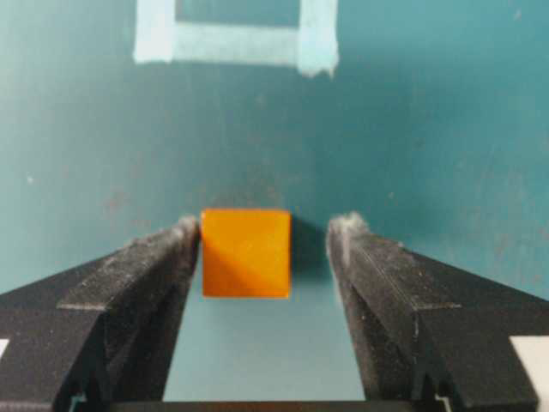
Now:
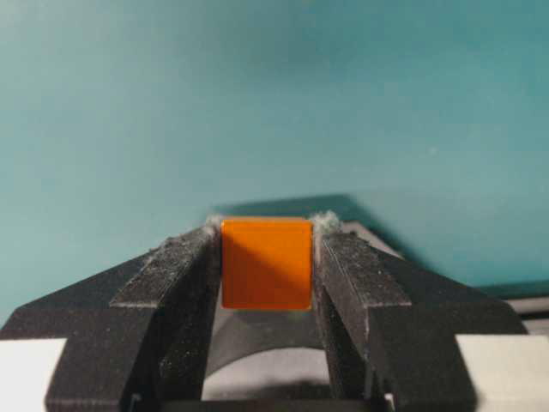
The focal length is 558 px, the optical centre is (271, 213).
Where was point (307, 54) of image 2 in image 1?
out of view
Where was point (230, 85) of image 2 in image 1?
out of view
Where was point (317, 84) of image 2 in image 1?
out of view
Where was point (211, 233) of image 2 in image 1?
moved
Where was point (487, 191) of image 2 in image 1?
out of view
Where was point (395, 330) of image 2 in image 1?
on the gripper
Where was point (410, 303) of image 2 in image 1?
on the gripper
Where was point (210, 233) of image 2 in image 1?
moved
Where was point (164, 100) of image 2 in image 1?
out of view
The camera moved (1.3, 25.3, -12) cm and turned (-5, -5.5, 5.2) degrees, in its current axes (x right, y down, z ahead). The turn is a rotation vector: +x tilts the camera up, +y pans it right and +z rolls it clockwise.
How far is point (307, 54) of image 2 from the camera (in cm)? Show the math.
In image 1: out of view, so can't triangulate
Depth by eye ≈ 28.0 cm
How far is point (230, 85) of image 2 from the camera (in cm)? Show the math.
In image 1: out of view, so can't triangulate
Depth by eye ≈ 28.3 cm
